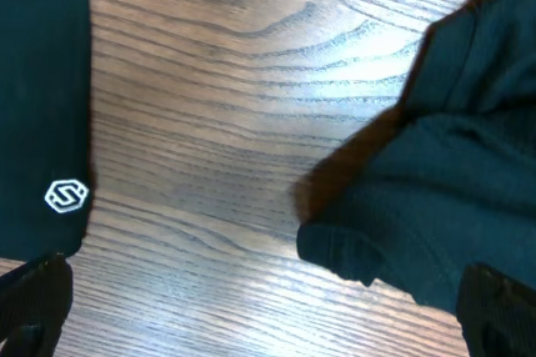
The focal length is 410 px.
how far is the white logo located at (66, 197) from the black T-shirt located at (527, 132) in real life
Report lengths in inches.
8.9 inches
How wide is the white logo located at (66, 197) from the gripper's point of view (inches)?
0.7 inches
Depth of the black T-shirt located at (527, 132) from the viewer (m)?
0.191 metres
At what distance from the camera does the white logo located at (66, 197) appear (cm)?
20.2 centimetres
